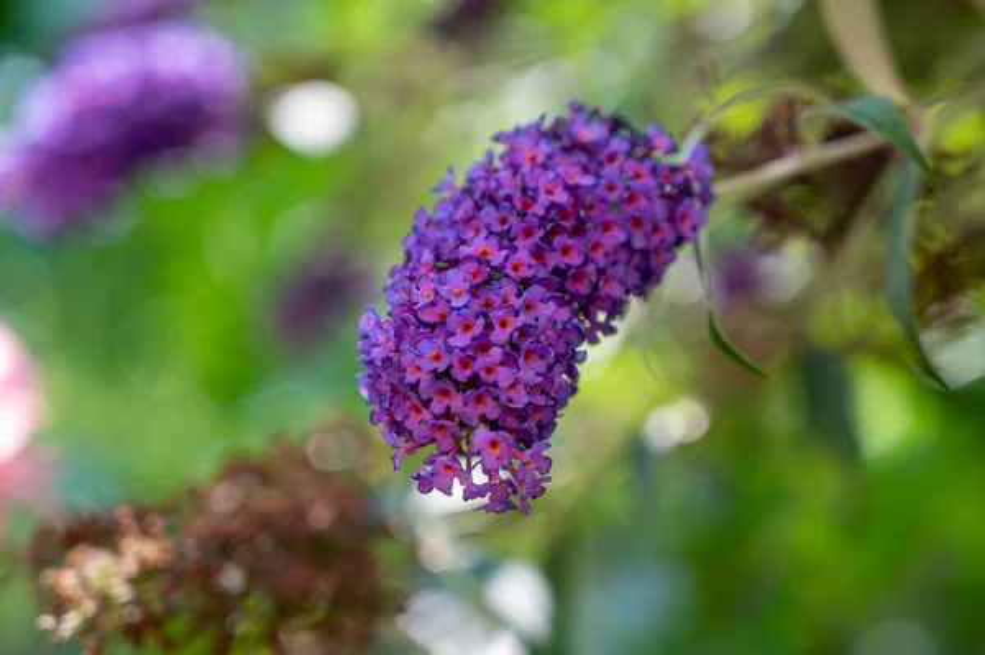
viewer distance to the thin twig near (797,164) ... 50 cm.
